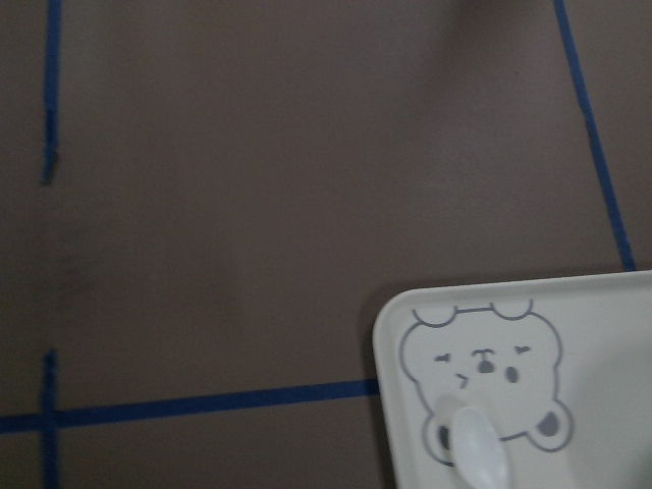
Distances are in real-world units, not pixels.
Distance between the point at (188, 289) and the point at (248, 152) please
Just about 103mm.
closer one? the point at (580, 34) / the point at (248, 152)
It's the point at (248, 152).
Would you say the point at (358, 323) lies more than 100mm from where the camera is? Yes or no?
Yes
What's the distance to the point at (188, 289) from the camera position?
303mm.
